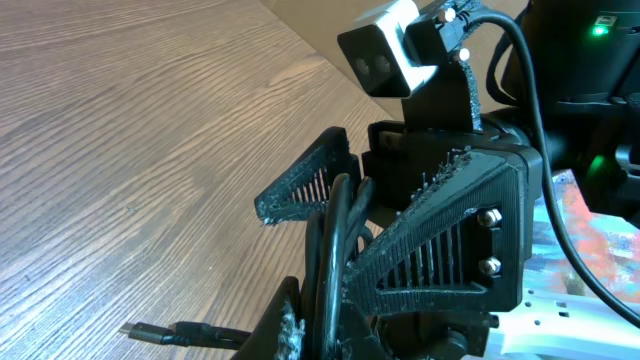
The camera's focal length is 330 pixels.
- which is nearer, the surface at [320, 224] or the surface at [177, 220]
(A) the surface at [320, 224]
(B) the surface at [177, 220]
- (A)
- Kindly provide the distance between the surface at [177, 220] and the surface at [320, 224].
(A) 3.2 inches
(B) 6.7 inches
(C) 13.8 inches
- (C)
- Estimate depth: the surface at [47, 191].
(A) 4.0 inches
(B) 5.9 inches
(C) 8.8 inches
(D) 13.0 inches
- (D)
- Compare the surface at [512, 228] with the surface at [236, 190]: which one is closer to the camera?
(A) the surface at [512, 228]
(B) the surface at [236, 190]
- (A)
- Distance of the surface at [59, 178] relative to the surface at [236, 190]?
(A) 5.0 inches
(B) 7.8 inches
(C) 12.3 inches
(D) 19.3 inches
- (B)
